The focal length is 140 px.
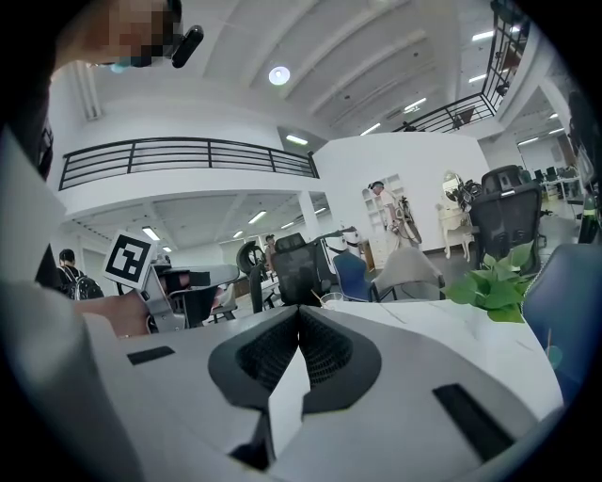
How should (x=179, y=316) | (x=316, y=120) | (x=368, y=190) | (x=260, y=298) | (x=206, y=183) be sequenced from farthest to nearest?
(x=316, y=120), (x=368, y=190), (x=206, y=183), (x=260, y=298), (x=179, y=316)

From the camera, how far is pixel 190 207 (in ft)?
8.95

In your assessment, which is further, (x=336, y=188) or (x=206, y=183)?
(x=336, y=188)

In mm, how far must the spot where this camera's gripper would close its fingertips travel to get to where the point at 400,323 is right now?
415

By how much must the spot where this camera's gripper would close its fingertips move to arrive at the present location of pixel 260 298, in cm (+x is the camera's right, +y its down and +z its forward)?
(-19.0, 23.3, 52.7)

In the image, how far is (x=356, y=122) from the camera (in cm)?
514.3

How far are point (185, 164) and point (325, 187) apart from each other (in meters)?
3.35

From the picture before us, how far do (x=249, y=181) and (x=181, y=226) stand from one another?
2711mm

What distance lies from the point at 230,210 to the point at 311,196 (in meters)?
2.31

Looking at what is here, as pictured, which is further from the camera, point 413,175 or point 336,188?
point 336,188

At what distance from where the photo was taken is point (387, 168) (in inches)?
102.62

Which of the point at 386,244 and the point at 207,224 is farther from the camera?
the point at 207,224

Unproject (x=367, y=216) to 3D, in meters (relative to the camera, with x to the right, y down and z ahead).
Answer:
(1.514, -0.524, 3.083)

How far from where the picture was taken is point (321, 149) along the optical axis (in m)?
3.71

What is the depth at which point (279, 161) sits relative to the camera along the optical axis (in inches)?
132.45

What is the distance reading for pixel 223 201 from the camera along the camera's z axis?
3062mm

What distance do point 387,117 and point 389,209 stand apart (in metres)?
5.65

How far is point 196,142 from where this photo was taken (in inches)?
82.35

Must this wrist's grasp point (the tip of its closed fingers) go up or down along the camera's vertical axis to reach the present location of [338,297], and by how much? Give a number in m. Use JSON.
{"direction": "down", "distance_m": 0.159}

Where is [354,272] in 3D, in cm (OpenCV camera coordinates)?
(55.4, 35.5, 142.7)

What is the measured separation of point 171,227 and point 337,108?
7.08 metres

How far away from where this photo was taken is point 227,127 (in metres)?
2.61

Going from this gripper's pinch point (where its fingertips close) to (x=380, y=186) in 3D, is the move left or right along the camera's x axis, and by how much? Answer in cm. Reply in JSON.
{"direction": "right", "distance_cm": 166.0}

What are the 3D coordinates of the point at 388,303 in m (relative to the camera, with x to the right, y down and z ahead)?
(0.321, 0.238, 0.449)

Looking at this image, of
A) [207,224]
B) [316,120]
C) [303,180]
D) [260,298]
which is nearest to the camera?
[260,298]

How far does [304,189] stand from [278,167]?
0.85 metres

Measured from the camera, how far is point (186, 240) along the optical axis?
4.58 metres
